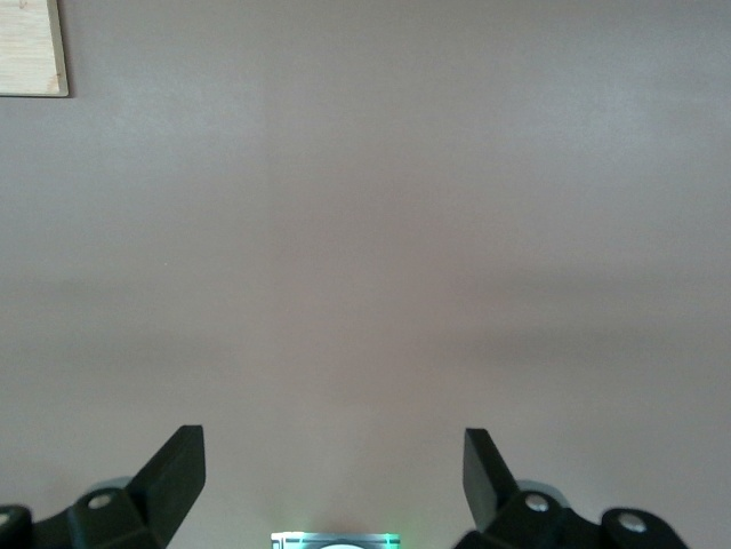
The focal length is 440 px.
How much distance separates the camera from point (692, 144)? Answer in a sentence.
It's about 53.6 cm away.
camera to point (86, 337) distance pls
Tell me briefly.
Around 59.9 cm.
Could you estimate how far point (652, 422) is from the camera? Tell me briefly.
About 62.6 cm from the camera.
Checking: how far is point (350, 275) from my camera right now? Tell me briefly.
Around 57.8 cm.
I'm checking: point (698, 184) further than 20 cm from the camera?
Yes
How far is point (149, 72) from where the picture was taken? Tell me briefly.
52.1 cm or so.
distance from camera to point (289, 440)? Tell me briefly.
Close to 63.5 cm.
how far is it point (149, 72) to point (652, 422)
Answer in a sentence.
That's roughly 81.2 cm.
